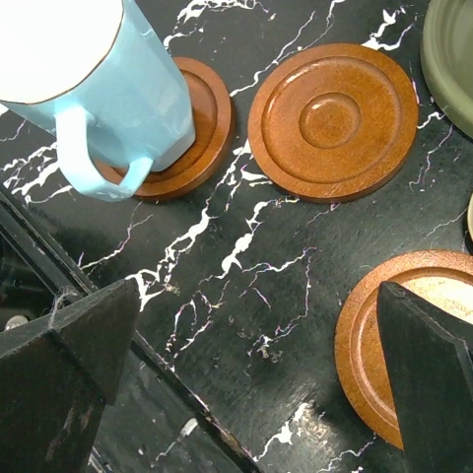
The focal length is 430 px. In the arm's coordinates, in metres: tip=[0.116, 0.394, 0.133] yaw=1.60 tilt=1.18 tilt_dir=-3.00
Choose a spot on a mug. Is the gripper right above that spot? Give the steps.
Mug: pixel (74, 64)
Going straight down, the gripper lands at: (313, 324)
Offset right in the picture: about -0.082 m
Offset up in the picture: about 0.104 m
Picture right, in the arm's axes = (cos(yaw), sin(yaw)) = (cos(1.60), sin(1.60)) = (-0.029, 1.000)
Picture up, in the arm's axes = (-sin(yaw), cos(yaw)) = (-1.000, -0.029)
Move = offset right * picture right + offset up * picture up = -0.082 * (-0.029, 1.000) + 0.104 * (-1.000, -0.029) = (-0.102, -0.085) m
Goal = tip + move = (0.116, 0.394) + (-0.102, -0.085) = (0.014, 0.309) m
Length of the move = sqrt((-0.102)^2 + (-0.085)^2) = 0.133 m
Lined up (within 0.02 m)? 0.133 >= 0.02, so no
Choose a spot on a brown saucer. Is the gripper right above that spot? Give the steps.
Brown saucer: pixel (332, 128)
Going straight down, the gripper lands at: (313, 324)
Offset right in the picture: about 0.020 m
Offset up in the picture: about 0.123 m
Picture right, in the arm's axes = (cos(yaw), sin(yaw)) = (cos(1.60), sin(1.60)) = (-0.029, 1.000)
Picture up, in the arm's axes = (-sin(yaw), cos(yaw)) = (-1.000, -0.029)
Move = offset right * picture right + offset up * picture up = 0.020 * (-0.029, 1.000) + 0.123 * (-1.000, -0.029) = (-0.124, 0.016) m
Goal = tip + move = (0.116, 0.394) + (-0.124, 0.016) = (-0.008, 0.410) m
Length of the move = sqrt((-0.124)^2 + 0.016^2) = 0.125 m
Lined up (within 0.02 m)? 0.125 >= 0.02, so no
